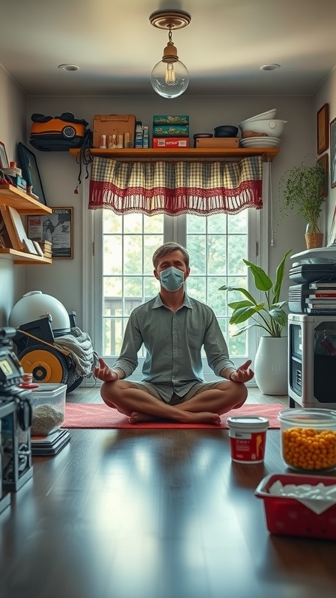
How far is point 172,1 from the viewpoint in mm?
3746

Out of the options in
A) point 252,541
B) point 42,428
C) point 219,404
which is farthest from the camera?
point 219,404

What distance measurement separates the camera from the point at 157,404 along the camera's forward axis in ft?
10.1

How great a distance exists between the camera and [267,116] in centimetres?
536

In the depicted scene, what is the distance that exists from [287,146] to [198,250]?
1.21m

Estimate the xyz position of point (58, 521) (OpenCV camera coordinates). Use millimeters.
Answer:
(-259, 523, 1482)

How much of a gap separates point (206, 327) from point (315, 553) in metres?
2.15

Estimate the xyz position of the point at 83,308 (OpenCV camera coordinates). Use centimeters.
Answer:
(-75, 9, 560)

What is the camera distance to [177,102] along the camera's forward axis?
5.60m

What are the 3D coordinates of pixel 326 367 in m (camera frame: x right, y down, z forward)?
(1.02, 0.44, 4.07)

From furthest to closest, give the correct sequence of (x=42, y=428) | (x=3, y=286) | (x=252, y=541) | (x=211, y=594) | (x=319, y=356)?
(x=3, y=286), (x=319, y=356), (x=42, y=428), (x=252, y=541), (x=211, y=594)

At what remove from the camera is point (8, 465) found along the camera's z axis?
163 cm

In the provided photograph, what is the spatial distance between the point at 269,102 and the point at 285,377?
244 cm

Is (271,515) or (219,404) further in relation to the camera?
(219,404)

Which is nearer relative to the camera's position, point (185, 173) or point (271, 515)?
point (271, 515)

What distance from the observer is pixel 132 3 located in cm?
376

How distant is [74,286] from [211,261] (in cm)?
125

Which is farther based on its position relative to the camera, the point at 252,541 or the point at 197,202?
the point at 197,202

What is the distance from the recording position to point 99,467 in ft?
6.61

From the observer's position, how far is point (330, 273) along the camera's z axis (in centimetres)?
417

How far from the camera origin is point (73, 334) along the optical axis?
4.93 metres

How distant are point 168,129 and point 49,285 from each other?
171 cm

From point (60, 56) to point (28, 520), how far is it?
13.0ft
